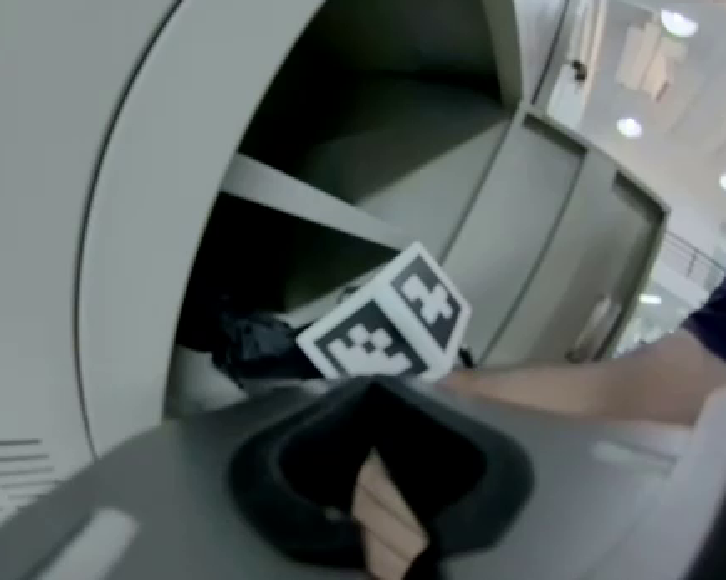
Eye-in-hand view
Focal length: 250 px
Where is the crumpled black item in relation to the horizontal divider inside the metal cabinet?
The crumpled black item is below the divider, in the lower compartment.
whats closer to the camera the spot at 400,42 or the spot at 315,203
The spot at 315,203
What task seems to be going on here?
Handling something in a locker
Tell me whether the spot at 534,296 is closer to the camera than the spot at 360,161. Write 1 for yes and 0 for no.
1
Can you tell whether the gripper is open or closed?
It isn't clear from this photo whether the gripper is open or closed.
